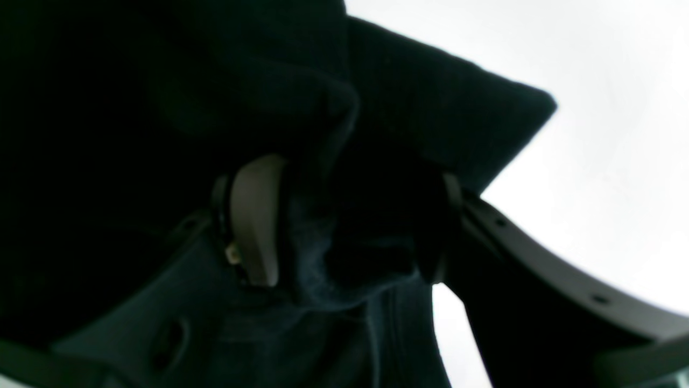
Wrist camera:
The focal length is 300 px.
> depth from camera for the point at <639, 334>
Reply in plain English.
The point at <639, 334> is at a depth of 4.5 cm.
